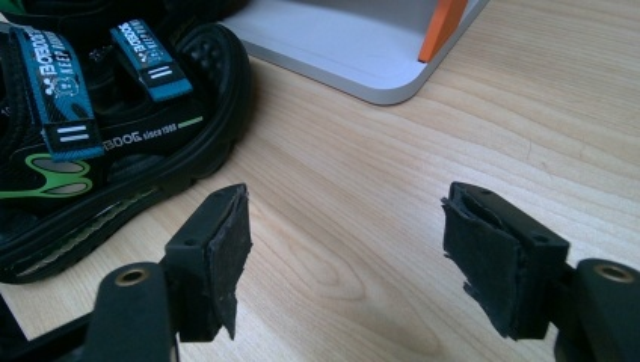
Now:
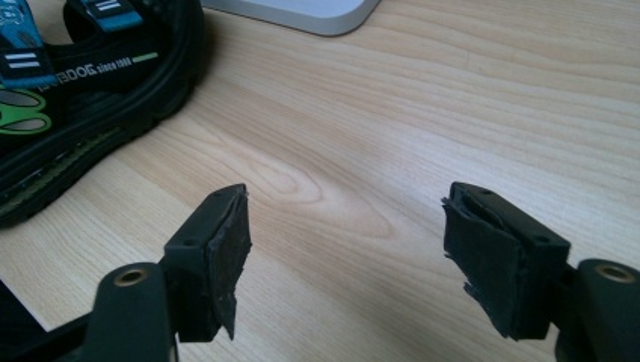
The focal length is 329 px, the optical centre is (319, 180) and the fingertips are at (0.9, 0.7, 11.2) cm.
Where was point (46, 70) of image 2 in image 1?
[94, 141]
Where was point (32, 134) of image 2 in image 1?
[72, 197]
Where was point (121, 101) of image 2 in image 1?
[162, 164]
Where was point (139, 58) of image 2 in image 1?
[185, 123]
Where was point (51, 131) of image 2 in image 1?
[91, 193]
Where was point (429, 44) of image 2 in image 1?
[487, 127]
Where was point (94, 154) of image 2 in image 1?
[129, 212]
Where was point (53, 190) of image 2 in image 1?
[86, 247]
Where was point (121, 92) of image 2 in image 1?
[163, 155]
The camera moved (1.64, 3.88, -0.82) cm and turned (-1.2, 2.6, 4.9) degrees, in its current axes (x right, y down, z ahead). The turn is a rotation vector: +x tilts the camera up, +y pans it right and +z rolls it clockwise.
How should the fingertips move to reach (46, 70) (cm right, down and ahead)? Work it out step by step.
In image 1: (94, 141)
Lens distortion: small
Corrected for the turn = (94, 141) rotated by (1.2, -2.6, -4.9) degrees = (68, 153)
Disparity in y = 153 - 70 = 83 px
Pixels from centre = 153 - 180 = -27 px
Depth = (focal length * move down - pixels from centre * move ahead) / disparity = (329 * 3.88 - (-27) * (-0.82)) / 83 = (1276.52 - 22.14) / 83 = 1254.38 / 83 = 15.1 cm
Right of the camera: about -12.7 cm
Down from the camera: about -5.2 cm
Offset = (right, down, depth) - fingertips = (-12.7, -5.2, 15.1) - (0.9, 0.7, 11.2) = (-13.6, -5.9, 3.9) cm
Between the fingers? no
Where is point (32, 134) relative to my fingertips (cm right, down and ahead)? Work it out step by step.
In image 1: (72, 197)
Lens distortion: small
Corrected for the turn = (72, 197) rotated by (1.2, -2.6, -4.9) degrees = (50, 213)
Disparity in y = 213 - 134 = 79 px
Pixels from centre = 213 - 180 = 33 px
Depth = (focal length * move down - pixels from centre * move ahead) / disparity = (329 * 3.88 - 33 * (-0.82)) / 79 = (1276.52 - (-27.06)) / 79 = 1303.58 / 79 = 16.5 cm
Right of the camera = (x - centre x) * depth / focal length = (32 - 319) * 16.5 / 329 = -14.4 cm
Down from the camera = (y - centre y) * depth / focal length = (134 - 180) * 16.5 / 329 = -2.3 cm
Offset = (right, down, depth) - fingertips = (-14.4, -2.3, 16.5) - (0.9, 0.7, 11.2) = (-15.3, -3.0, 5.3) cm
Between the fingers? no
